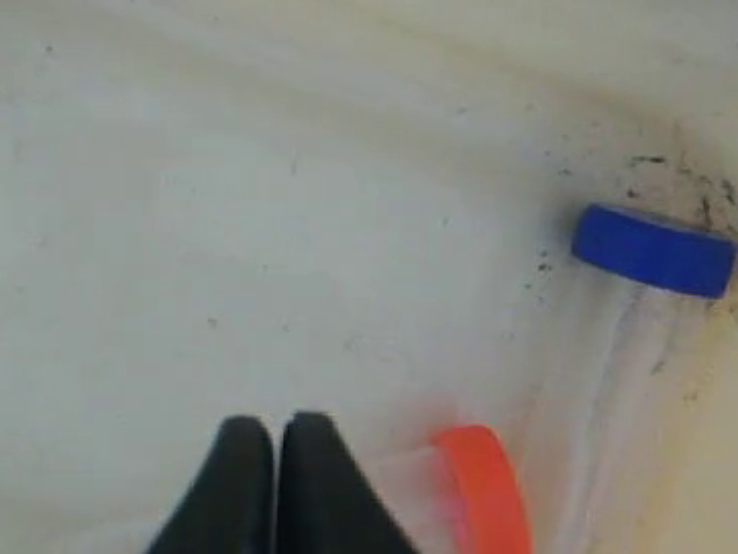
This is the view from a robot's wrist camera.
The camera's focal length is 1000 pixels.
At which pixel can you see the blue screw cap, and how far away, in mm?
[653, 251], 243 millimetres
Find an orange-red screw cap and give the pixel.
[473, 504]
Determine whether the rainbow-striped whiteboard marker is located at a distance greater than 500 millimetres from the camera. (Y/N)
not visible
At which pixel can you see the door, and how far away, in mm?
no door in view
